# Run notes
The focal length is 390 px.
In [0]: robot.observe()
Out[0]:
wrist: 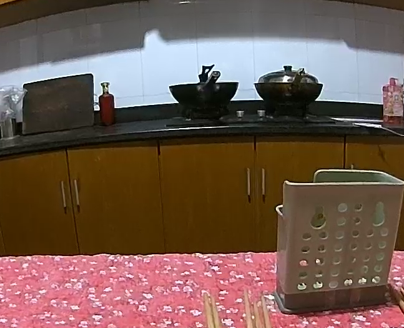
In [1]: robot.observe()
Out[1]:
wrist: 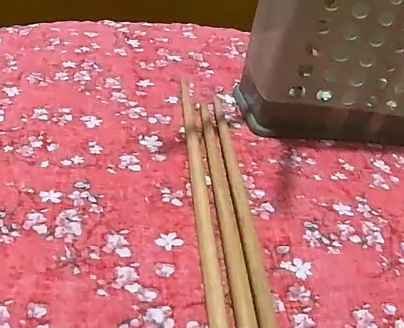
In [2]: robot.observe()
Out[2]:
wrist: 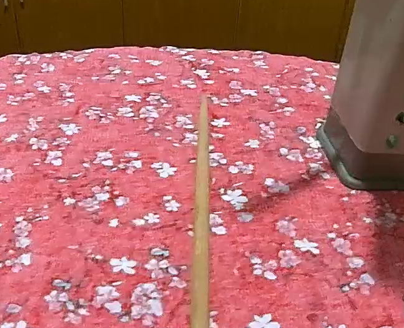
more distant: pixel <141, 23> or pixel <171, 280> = pixel <141, 23>
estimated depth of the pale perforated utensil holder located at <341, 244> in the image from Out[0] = 0.38 m
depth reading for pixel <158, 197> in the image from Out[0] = 1.56 m
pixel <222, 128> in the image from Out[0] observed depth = 1.52 m
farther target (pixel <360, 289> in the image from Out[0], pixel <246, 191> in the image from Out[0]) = pixel <246, 191> in the image from Out[0]
